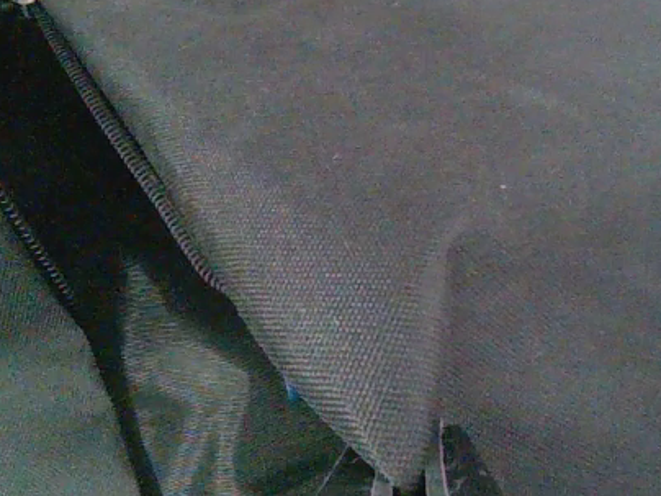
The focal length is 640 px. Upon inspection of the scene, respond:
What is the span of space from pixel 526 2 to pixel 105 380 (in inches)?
6.94

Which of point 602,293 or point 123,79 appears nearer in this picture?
point 123,79

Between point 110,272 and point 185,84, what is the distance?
0.058 m

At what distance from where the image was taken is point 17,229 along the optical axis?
0.536 feet

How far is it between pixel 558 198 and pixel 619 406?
6.4 centimetres

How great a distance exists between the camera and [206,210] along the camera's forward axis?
121 mm

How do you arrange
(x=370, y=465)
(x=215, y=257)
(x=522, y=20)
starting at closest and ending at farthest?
1. (x=370, y=465)
2. (x=215, y=257)
3. (x=522, y=20)

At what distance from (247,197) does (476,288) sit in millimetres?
74

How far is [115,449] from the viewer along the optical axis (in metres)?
0.159

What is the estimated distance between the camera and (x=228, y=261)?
0.114 meters

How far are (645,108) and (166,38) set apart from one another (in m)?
0.157

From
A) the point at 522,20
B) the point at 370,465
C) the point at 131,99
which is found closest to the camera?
the point at 370,465

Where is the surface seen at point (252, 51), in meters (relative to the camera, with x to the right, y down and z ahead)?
(-0.020, -0.053, 0.173)

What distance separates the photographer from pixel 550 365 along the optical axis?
0.173m

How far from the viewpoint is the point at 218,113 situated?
5.92 inches

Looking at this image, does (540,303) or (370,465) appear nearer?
(370,465)

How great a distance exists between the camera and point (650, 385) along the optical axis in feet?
0.606

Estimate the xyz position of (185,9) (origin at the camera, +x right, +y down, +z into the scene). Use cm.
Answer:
(-3.9, -6.5, 17.8)

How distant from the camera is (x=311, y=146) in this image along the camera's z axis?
15.6cm

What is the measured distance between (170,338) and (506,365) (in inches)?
3.54

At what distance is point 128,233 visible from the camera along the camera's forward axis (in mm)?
185

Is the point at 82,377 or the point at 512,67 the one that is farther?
the point at 512,67

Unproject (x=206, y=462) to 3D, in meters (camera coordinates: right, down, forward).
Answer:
(-0.030, 0.054, 0.166)
